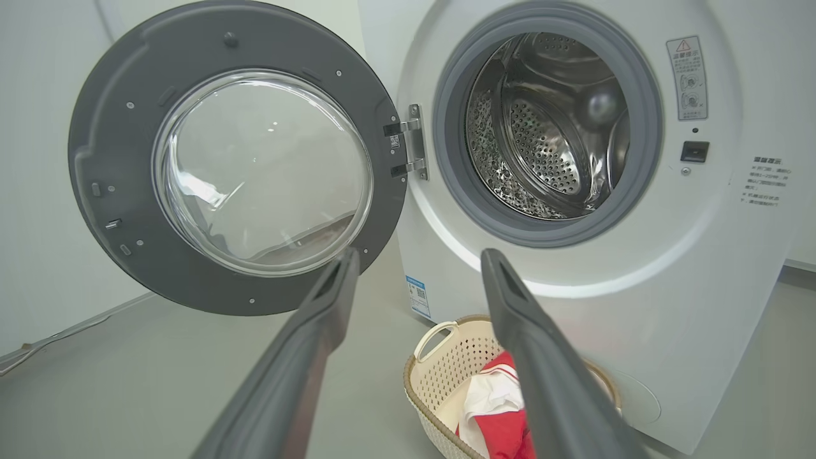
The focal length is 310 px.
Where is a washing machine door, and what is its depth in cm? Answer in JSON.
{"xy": [235, 160], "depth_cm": 39.1}
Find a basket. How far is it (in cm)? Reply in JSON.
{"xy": [440, 369], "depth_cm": 55.7}
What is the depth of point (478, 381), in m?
0.534
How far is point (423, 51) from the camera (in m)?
0.463
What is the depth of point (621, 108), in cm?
35.7
